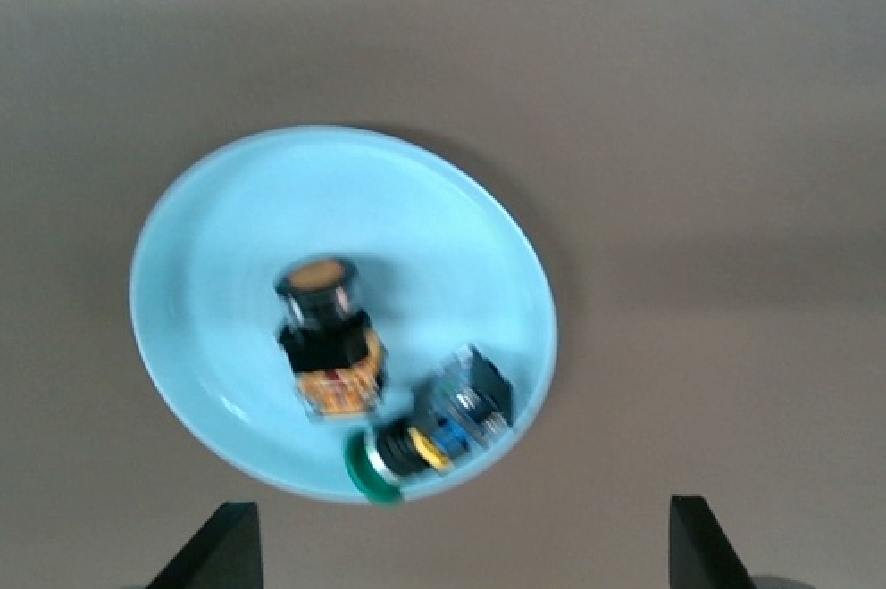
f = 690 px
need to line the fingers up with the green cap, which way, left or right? Left.
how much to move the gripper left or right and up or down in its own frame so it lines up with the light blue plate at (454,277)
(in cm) Left: 1.6 centimetres, up: 3.7 centimetres.
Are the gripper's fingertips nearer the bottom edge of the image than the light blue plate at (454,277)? Yes.
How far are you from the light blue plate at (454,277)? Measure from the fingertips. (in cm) Around 15.8 centimetres.
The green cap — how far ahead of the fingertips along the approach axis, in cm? Around 15.2 centimetres.
